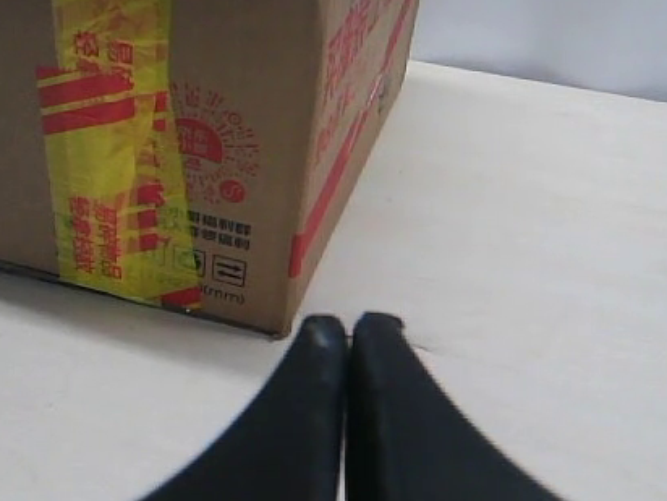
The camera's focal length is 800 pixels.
- the surface at 588,221 depth value: 508 millimeters
- the surface at 93,461/the surface at 496,274 farther from lens: the surface at 496,274
- the surface at 93,218 observed depth: 383 millimeters
- the surface at 382,179 z distance from camera: 529 millimeters
- spatial distance the surface at 101,393 to the surface at 93,218: 82 millimeters
